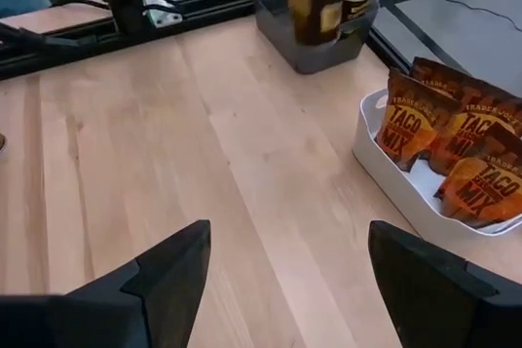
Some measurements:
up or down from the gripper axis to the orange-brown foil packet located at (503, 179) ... Down.
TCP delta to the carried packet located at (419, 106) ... Right 15.6 centimeters / up 0.9 centimeters / forward 23.6 centimeters.
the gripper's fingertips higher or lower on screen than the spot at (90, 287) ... Higher.
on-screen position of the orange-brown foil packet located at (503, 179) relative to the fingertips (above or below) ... Above.
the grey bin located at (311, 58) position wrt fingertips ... Right 6.7 centimeters / up 5.5 centimeters / forward 41.5 centimeters.
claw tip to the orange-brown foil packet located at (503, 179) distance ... 29.3 centimeters.
